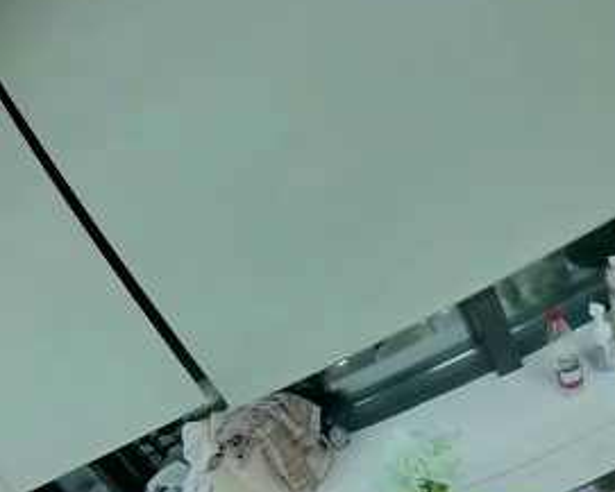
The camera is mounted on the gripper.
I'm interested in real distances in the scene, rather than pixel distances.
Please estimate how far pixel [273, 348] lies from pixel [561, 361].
They're about 74.2 cm apart.
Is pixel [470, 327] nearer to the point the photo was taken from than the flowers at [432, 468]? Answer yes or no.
No
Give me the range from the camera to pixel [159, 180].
Somewhere near 94.3 cm.
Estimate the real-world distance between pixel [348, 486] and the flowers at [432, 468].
They're about 61.3 cm apart.
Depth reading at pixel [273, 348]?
Somewhere near 95.2 cm.
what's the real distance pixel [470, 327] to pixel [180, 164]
It comes to 106.9 cm.
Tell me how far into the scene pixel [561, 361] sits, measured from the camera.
It's about 68.6 cm away.
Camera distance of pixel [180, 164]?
Its depth is about 93.1 cm.
